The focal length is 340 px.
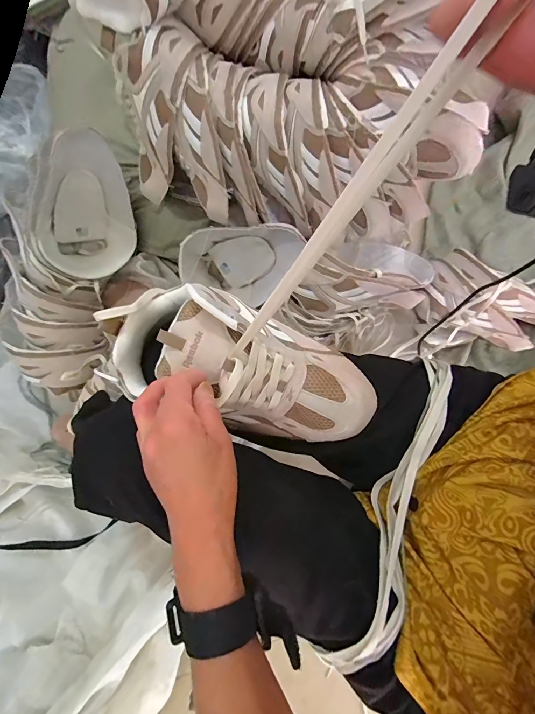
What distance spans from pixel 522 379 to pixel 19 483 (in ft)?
2.571

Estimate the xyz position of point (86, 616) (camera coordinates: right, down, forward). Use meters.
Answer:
(-0.299, 0.429, 0.561)

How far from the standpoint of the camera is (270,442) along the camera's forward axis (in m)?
0.375

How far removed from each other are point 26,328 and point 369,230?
605 millimetres

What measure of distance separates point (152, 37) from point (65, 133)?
0.191 meters

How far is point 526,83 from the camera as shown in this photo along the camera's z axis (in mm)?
187

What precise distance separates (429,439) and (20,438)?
718 mm

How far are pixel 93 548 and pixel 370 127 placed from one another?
2.584ft

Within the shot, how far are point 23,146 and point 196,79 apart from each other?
48.1cm

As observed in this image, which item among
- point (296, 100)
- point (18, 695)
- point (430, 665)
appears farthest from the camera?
point (18, 695)

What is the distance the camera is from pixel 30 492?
0.624m

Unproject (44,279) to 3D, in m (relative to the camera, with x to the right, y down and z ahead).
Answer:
(-0.395, -0.138, 0.602)

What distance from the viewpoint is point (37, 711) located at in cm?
57.8

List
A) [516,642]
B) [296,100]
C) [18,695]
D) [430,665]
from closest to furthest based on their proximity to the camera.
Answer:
[516,642] → [430,665] → [296,100] → [18,695]

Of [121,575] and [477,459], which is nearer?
[477,459]

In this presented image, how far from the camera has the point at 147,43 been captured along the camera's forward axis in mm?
418

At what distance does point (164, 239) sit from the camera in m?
0.667

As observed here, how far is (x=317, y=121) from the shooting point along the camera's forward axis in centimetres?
43.4

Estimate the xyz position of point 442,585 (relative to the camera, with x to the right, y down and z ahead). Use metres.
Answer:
(0.139, 0.181, 0.269)

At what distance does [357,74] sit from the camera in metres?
0.431

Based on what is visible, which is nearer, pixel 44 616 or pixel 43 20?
pixel 44 616

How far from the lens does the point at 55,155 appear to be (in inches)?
20.57

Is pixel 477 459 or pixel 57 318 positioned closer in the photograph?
pixel 477 459
